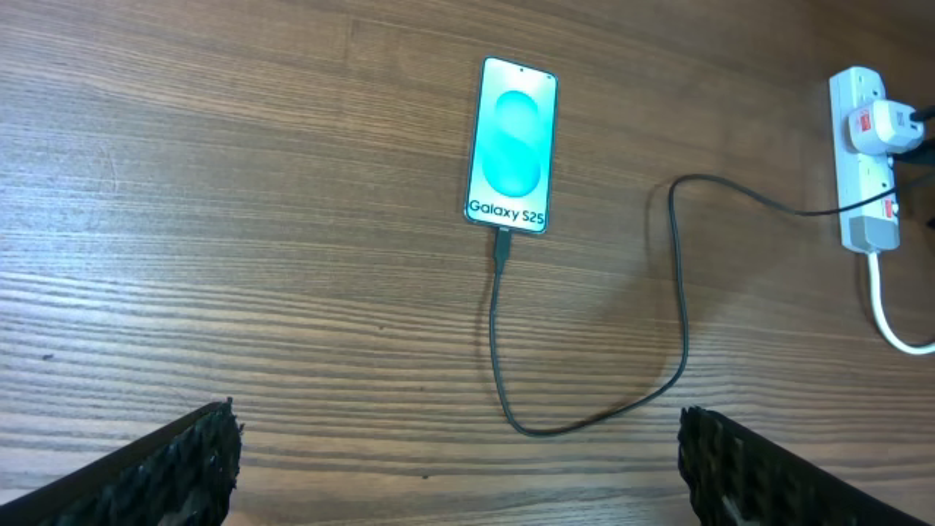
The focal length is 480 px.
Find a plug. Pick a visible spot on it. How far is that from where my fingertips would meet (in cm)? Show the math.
Where the fingertips would meet: pixel (463, 432), depth ≈ 9.5 cm
Plug: pixel (887, 132), depth ≈ 47.2 cm
Forward = object depth − fingertip depth = 47.2 − 9.5 = 37.7 cm
Right of the fingertips ≈ 42.3 cm
Down from the fingertips ≈ -16.7 cm
Total distance = √(forward² + right² + down²) = √(37.7² + 42.3² + (-16.7)²) = 59.1 cm
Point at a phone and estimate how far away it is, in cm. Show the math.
Location: (517, 97)
Edge pixels: (474, 140), (551, 150)
Size in pixels = √((551 − 474)² + (150 − 140)²) = 78 px
True size ≈ 6.7 cm
Distance from the camera = focal length × true size ÷ size in pixels = 480 × 6.7 ÷ 78 = 41.2 cm
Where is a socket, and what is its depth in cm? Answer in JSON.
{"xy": [865, 170], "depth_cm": 49.9}
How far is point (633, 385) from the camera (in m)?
0.401
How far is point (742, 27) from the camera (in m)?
0.511
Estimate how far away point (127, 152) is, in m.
0.311
